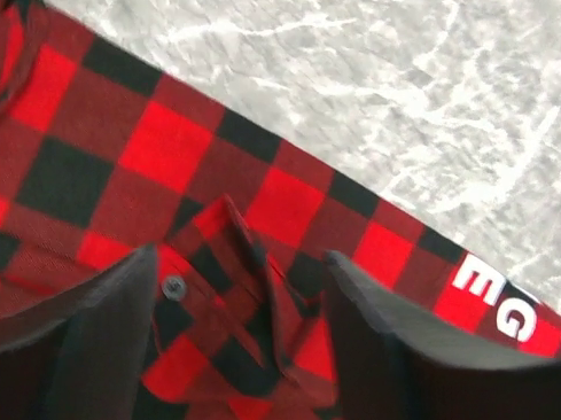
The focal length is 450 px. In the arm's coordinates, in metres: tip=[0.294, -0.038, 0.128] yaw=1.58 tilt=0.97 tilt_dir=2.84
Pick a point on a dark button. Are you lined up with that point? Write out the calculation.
Dark button: at (172, 287)
Spot straight below the gripper: (166, 239)
Error right in the image: about 0.001 m
Error up in the image: about -0.025 m
Image right, in the arm's axes = (cos(yaw), sin(yaw)) = (cos(1.58), sin(1.58)) = (-0.009, 1.000)
Image up, in the arm's axes = (-sin(yaw), cos(yaw)) = (-1.000, -0.009)
Move = error right * image right + error up * image up = 0.001 * (-0.009, 1.000) + (-0.025) * (-1.000, -0.009) = (0.025, 0.001) m
New position = tip + move = (0.294, -0.038) + (0.025, 0.001) = (0.319, -0.037) m
Distance to move = sqrt(0.025^2 + 0.001^2) = 0.025 m
Lined up (within 0.02 m)? 0.025 >= 0.02, so no
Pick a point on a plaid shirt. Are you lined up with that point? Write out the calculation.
Plaid shirt: at (49, 155)
Spot straight below the gripper: (166, 239)
Error right in the image: about -0.061 m
Error up in the image: about 0.044 m
Image right, in the arm's axes = (cos(yaw), sin(yaw)) = (cos(1.58), sin(1.58)) = (-0.009, 1.000)
Image up, in the arm's axes = (-sin(yaw), cos(yaw)) = (-1.000, -0.009)
Move = error right * image right + error up * image up = -0.061 * (-0.009, 1.000) + 0.044 * (-1.000, -0.009) = (-0.043, -0.061) m
New position = tip + move = (0.294, -0.038) + (-0.043, -0.061) = (0.251, -0.099) m
Distance to move = sqrt((-0.043)^2 + (-0.061)^2) = 0.075 m
Lined up (within 0.02 m)? 0.075 >= 0.02, so no
